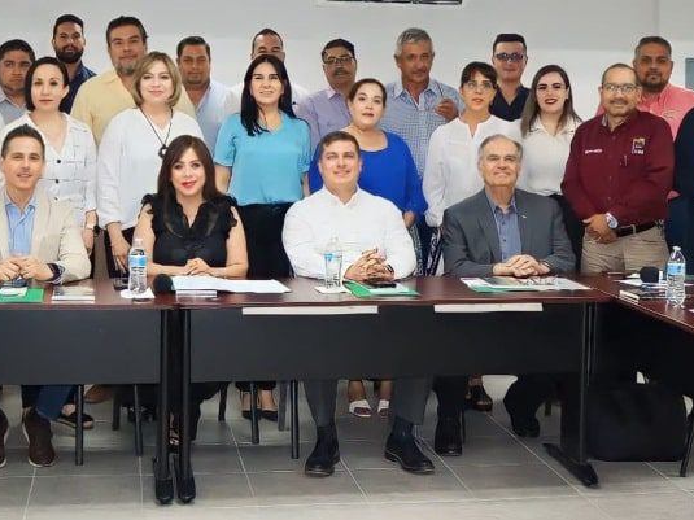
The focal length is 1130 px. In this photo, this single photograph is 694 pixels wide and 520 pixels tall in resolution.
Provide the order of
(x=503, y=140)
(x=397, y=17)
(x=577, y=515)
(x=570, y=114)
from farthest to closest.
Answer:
(x=397, y=17), (x=570, y=114), (x=503, y=140), (x=577, y=515)

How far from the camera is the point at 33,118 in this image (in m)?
4.66

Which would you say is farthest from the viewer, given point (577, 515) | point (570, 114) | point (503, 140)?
point (570, 114)

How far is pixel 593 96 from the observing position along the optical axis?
7.86m

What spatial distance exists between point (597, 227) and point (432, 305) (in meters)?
1.39

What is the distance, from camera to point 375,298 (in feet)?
11.9

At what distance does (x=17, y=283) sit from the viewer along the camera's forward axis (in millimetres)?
3728

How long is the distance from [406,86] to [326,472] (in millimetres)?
2266

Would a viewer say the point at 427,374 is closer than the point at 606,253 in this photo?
Yes

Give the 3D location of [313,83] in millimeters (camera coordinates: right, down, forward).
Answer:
(-225, -1173, 7524)

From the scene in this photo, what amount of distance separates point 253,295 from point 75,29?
2456mm

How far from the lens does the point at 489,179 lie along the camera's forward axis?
4.45 metres

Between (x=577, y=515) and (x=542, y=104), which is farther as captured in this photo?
(x=542, y=104)

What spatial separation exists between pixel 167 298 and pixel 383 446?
4.02ft

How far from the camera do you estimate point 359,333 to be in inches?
144

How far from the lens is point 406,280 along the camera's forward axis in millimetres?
4150

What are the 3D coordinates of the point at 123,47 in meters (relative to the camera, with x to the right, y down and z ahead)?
(-1.06, -1.01, 5.34)

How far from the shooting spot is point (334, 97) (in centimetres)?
541

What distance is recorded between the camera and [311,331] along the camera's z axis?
11.9 ft

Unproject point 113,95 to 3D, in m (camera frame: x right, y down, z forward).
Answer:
(-1.05, -0.74, 5.05)

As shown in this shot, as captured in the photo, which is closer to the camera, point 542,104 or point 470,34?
point 542,104

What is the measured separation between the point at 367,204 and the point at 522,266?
24.8 inches

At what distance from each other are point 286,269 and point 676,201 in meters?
2.09
